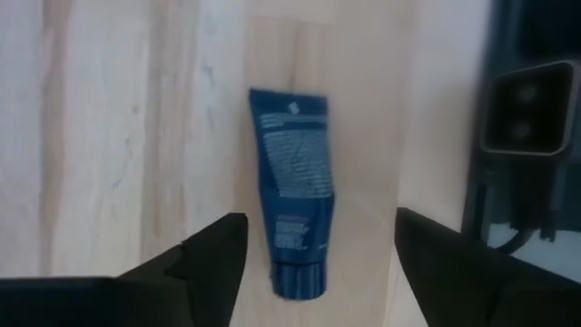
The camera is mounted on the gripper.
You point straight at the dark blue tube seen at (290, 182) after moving 11 millimetres to the left and 2 millimetres up.
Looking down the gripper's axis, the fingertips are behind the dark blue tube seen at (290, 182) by 30 millimetres.
